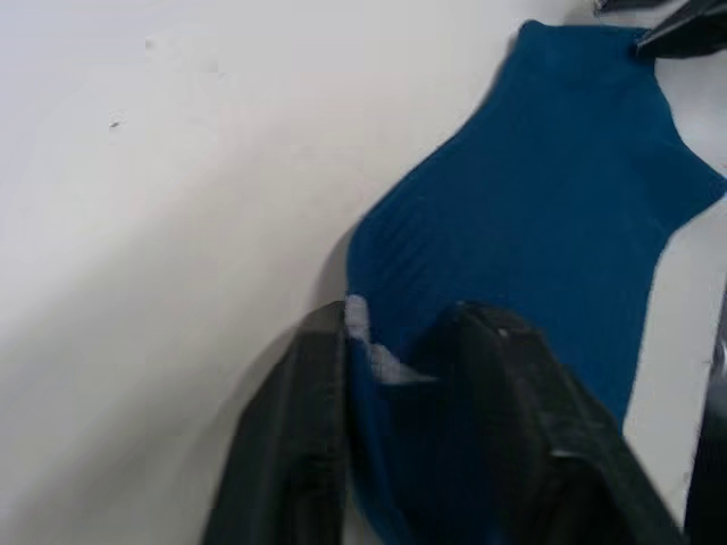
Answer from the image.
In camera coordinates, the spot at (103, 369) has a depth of 82 mm.
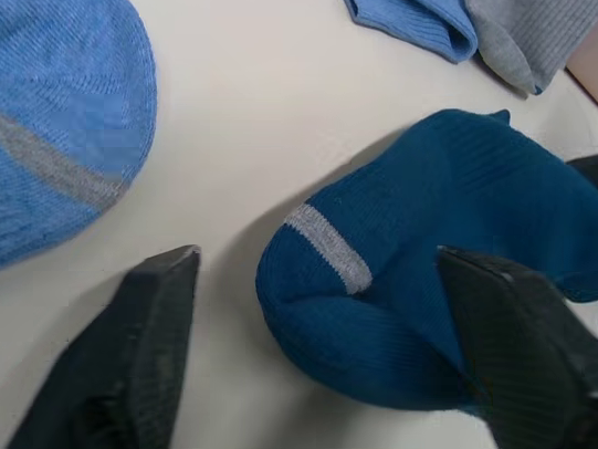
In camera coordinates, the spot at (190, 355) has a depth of 93 mm.
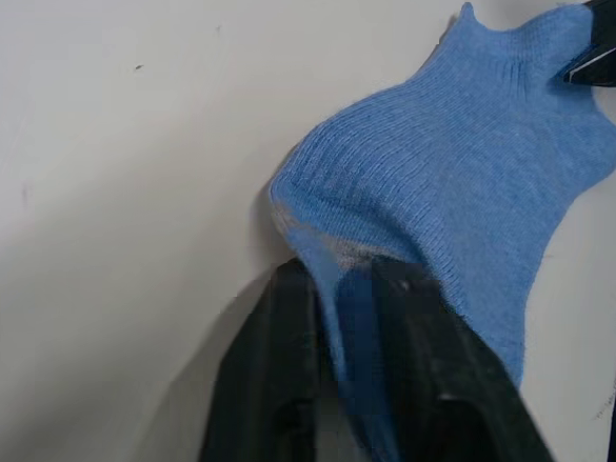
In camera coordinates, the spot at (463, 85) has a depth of 160 mm.
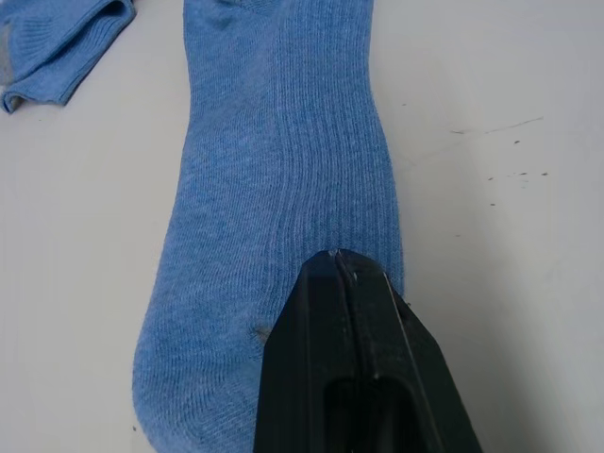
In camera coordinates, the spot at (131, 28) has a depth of 230 mm.
